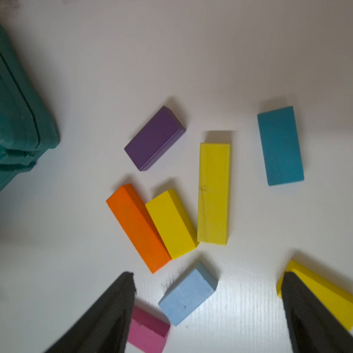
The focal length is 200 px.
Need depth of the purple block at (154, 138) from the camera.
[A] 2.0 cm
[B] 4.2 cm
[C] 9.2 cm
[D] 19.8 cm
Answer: D
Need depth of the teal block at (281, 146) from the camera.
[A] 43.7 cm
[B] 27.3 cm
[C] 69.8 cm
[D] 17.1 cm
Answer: D
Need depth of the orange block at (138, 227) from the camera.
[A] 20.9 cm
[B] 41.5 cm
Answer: A
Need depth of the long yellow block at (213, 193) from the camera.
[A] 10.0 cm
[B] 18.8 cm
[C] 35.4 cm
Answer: B
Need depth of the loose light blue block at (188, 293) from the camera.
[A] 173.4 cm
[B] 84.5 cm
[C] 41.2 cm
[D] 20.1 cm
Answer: D
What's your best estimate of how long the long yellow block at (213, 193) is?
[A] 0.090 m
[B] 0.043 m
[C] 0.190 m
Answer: A
